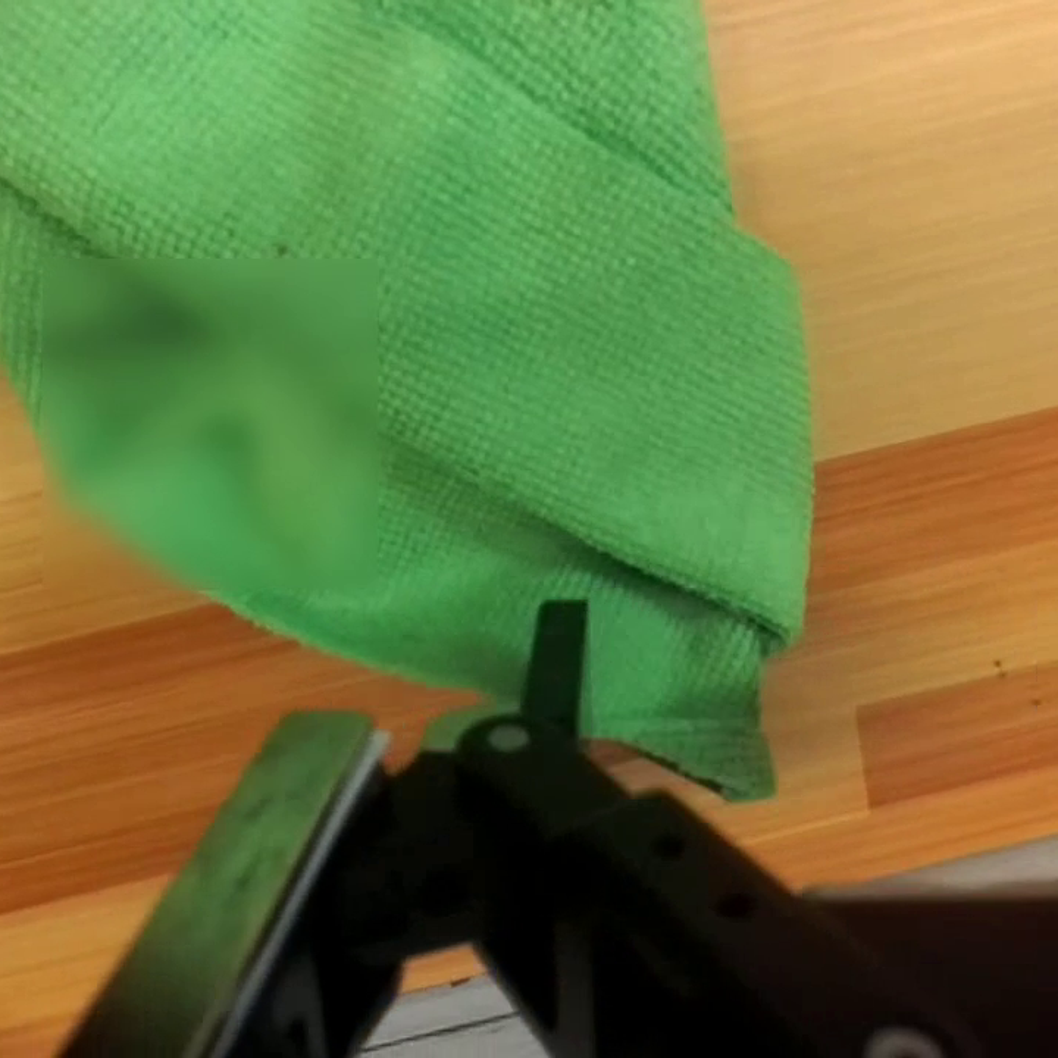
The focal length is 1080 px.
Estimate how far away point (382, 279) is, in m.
0.176
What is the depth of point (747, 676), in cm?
20.3
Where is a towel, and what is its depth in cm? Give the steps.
Location: (544, 325)
Opposite edges: (21, 400), (808, 400)
Apparent size = 808 − 21 = 787 px
True size ≈ 13.3 cm
Distance from the camera = focal length × true size ÷ apparent size = 1080 × 13.3 ÷ 787 = 18.3 cm
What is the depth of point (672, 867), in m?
0.093
